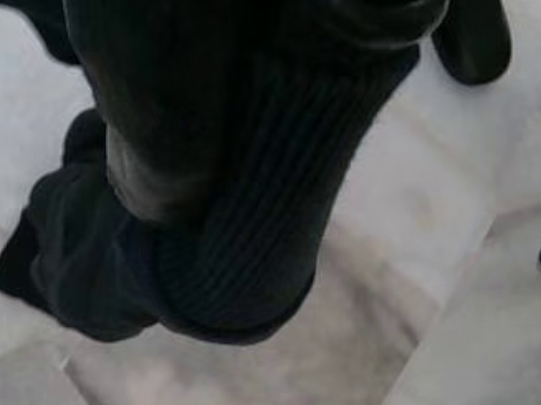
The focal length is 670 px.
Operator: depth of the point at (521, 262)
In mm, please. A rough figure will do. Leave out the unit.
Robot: 661
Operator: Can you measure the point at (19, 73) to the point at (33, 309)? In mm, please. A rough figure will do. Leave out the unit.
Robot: 229
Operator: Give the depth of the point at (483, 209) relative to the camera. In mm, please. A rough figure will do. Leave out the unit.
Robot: 662
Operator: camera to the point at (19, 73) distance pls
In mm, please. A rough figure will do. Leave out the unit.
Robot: 634
